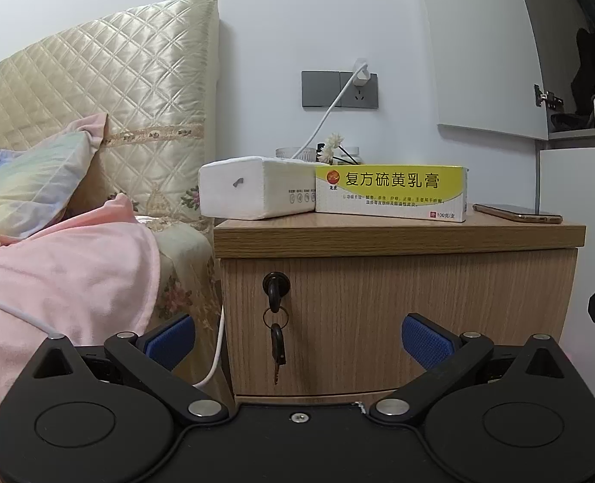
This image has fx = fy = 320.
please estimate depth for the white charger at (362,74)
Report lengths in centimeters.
Depth: 59.5 cm.
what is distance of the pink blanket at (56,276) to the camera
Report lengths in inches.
It's 7.9 in away.
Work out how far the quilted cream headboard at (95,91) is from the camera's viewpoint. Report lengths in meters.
0.505 m.
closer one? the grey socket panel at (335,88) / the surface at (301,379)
The surface at (301,379) is closer to the camera.
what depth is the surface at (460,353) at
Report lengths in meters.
The depth is 0.081 m.
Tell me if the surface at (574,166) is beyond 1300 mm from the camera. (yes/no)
No
